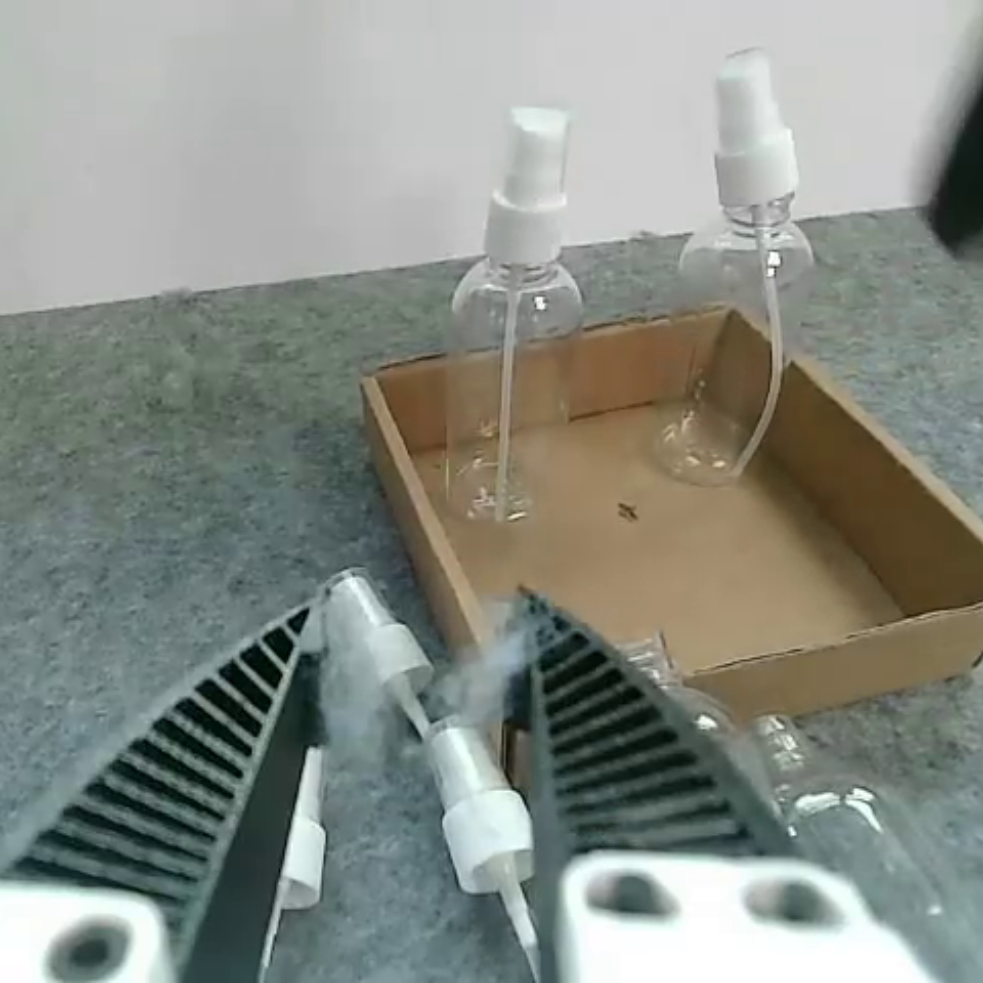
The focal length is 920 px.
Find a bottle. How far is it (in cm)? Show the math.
Pixel: (506, 388)
Edges: (454, 309), (581, 320)
Size in the image = √((581 - 454)² + (320 - 309)²) = 127 px
Actual size ≈ 4.1 cm
Distance from the camera = focal length × actual size / size in the image = 920 × 4.1 / 127 = 29.7 cm
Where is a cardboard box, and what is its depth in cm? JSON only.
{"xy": [824, 582], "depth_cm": 31.2}
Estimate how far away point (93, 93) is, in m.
0.40
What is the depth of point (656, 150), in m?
0.46
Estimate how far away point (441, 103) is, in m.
0.43
